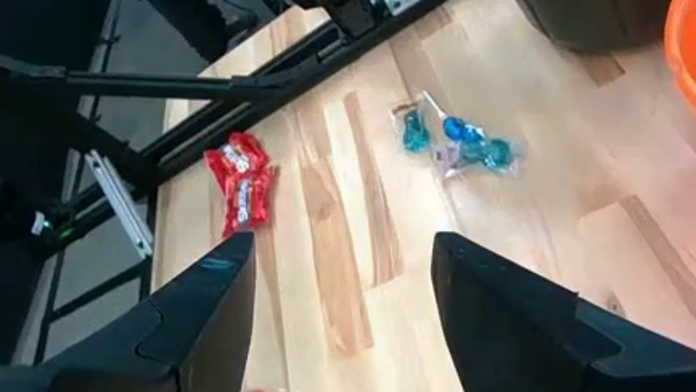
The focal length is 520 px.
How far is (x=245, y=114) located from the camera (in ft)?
2.137

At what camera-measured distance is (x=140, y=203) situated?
2.262 ft

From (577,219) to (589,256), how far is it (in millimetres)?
29

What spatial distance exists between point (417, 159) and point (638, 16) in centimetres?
20.4

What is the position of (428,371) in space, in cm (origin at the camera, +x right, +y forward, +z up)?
(5.8, 39.4, -12.8)

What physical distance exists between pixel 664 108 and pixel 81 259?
2.489 meters

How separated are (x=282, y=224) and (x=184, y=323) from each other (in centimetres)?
48.5

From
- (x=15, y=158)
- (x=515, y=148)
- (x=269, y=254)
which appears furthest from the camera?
(x=15, y=158)

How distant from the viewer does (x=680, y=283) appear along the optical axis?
1.101ft

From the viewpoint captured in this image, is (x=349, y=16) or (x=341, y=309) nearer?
(x=341, y=309)

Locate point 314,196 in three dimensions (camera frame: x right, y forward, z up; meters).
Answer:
(-0.036, 0.543, 0.000)

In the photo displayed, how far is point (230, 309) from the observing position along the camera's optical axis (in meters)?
0.079

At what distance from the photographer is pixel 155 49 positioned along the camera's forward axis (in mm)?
2923

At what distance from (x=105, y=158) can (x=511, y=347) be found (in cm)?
65.2

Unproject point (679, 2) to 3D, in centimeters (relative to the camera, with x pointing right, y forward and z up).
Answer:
(16.7, 27.1, 9.8)

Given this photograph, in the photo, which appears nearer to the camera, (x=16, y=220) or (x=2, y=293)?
(x=16, y=220)

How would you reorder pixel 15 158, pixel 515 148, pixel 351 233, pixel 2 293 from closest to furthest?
pixel 515 148 < pixel 351 233 < pixel 2 293 < pixel 15 158

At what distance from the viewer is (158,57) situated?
9.323 feet

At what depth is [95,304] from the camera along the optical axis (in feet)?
6.932

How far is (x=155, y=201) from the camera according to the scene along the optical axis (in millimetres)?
699

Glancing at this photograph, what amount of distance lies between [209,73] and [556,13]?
0.540 meters

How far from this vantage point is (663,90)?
15.62 inches
